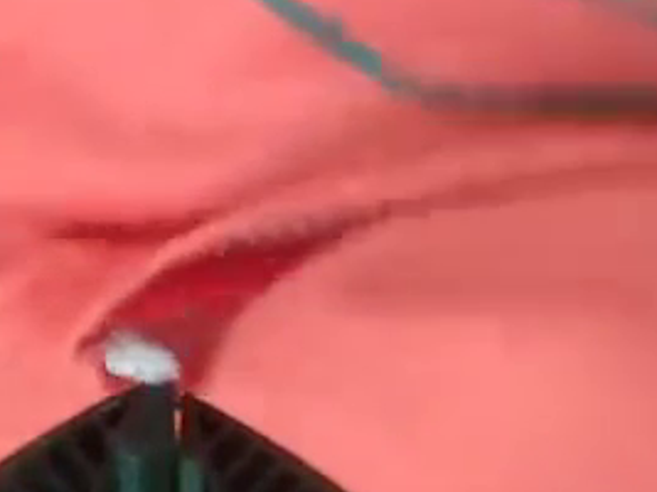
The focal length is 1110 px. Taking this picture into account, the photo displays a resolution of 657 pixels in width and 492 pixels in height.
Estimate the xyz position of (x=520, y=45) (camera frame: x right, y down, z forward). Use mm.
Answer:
(23, -24, 133)

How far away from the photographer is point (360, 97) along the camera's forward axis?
0.449ft

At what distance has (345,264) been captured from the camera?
150 millimetres

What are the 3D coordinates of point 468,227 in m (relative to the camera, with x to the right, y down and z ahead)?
(0.018, -0.002, 0.146)

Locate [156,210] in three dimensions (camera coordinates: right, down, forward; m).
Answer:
(-0.023, -0.005, 0.144)

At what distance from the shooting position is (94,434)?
0.119 m

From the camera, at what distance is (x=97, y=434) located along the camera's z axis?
0.392 ft

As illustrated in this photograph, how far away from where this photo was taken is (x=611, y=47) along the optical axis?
0.436 ft

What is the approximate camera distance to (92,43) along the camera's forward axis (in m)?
0.133

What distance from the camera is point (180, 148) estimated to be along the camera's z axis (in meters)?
0.140

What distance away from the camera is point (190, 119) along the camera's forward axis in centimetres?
13.8

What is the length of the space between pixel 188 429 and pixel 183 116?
3.9cm

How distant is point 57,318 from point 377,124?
5.2 centimetres

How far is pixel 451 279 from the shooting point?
0.491ft

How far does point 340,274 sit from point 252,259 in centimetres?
1.2
